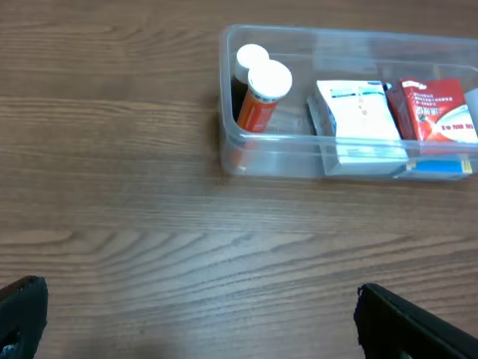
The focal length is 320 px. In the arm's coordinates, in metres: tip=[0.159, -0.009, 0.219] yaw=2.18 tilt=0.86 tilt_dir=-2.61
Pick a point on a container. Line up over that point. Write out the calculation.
Container: pixel (322, 54)
Where the gripper would land: (176, 310)
Offset right in the picture ~ 0.146 m
Offset up in the picture ~ 0.260 m
Picture right, in the arm's axes = (cos(yaw), sin(yaw)) = (cos(2.18), sin(2.18)) = (-0.572, 0.820)
Picture up, in the arm's axes = (-sin(yaw), cos(yaw)) = (-0.820, -0.572)
Move = offset right * picture right + offset up * picture up = 0.146 * (-0.572, 0.820) + 0.260 * (-0.820, -0.572) = (-0.297, -0.029) m
New position = tip + move = (0.159, -0.009) + (-0.297, -0.029) = (-0.138, -0.038) m
Length of the move = sqrt((-0.297)**2 + (-0.029)**2) = 0.298 m
Lined up before moving (within 0.02 m)? 0.298 >= 0.02, so no
